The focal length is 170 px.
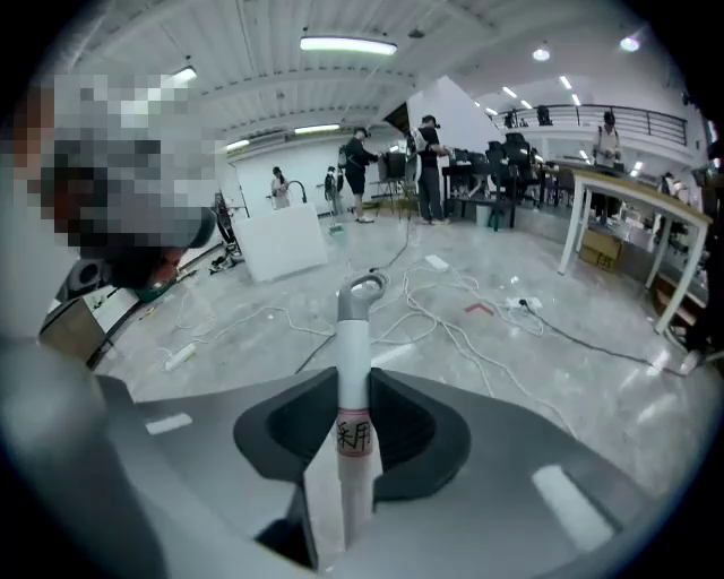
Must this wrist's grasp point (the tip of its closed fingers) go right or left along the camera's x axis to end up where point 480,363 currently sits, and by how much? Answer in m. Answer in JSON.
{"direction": "right", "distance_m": 0.459}

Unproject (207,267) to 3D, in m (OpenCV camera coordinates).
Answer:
(-2.771, -0.284, 2.504)

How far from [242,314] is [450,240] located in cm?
204.0

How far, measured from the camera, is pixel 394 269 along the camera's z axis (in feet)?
4.196

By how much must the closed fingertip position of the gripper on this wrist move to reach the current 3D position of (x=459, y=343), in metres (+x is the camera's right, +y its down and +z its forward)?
(0.425, 0.197, 0.514)

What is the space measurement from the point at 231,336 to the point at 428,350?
106.8cm

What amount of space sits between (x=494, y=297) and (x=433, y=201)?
1902 millimetres

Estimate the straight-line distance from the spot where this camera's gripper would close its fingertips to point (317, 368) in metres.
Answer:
0.618

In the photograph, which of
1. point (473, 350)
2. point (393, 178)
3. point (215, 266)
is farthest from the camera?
point (393, 178)

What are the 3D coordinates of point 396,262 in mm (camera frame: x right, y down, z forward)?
(314, -167, 1383)

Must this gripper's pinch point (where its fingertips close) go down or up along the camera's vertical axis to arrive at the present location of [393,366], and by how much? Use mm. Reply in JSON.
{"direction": "down", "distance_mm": 262}

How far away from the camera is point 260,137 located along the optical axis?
3190mm

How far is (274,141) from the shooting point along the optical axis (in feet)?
11.762

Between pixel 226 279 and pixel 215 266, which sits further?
pixel 215 266

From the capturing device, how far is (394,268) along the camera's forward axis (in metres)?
1.300

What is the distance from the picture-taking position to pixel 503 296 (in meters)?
0.790

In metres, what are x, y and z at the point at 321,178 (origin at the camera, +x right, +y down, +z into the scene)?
(-1.152, -3.284, 4.763)

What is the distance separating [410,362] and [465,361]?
0.213 m

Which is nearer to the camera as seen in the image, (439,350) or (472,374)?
(472,374)

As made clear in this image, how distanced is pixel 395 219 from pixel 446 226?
105.7cm

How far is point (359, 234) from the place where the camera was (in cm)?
240.9

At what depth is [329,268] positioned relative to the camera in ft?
4.892

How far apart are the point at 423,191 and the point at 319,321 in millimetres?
2361

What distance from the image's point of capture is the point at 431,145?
71.59 inches

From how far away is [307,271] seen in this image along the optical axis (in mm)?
1497

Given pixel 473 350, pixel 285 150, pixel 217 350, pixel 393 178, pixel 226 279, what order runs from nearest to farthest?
pixel 473 350, pixel 217 350, pixel 226 279, pixel 393 178, pixel 285 150

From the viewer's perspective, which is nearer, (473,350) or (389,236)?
(473,350)
